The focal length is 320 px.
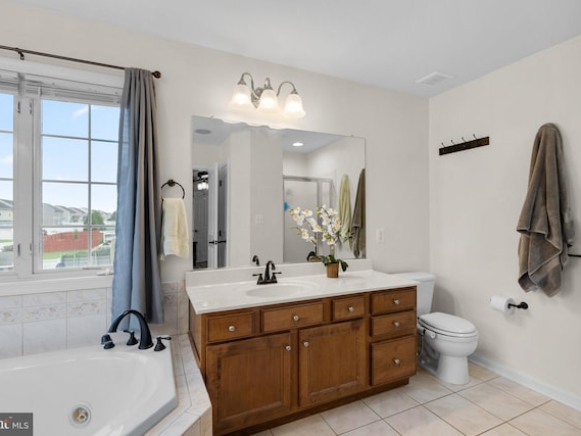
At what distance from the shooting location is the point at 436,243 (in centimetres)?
308

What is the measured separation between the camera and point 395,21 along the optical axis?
1.94 meters

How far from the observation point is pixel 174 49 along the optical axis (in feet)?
6.96

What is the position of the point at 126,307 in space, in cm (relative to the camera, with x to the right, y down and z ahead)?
(-96, 53, 185)

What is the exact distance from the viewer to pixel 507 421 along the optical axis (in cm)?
198

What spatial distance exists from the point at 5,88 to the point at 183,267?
142cm

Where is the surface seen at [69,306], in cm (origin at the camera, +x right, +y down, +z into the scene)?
(-130, 52, 185)

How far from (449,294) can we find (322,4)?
259 cm

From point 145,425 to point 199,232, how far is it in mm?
1214

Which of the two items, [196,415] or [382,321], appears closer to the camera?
[196,415]

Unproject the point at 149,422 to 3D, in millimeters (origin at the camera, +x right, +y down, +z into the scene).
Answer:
(-538, 778, 1202)

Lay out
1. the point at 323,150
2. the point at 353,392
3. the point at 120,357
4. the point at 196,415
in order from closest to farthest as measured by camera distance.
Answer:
the point at 196,415, the point at 120,357, the point at 353,392, the point at 323,150

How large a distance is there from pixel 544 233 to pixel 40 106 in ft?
10.6

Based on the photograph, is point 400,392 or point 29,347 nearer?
point 29,347

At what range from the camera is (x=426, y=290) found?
2.81m

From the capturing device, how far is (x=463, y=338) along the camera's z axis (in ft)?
7.61

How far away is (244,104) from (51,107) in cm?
116

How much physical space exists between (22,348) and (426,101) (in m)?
3.67

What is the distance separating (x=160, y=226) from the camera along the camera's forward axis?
2011 millimetres

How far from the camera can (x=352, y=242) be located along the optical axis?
2.74m

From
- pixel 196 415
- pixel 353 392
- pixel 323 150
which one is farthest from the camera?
pixel 323 150

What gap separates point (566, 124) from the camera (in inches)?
84.4

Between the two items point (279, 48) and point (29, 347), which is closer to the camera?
point (29, 347)
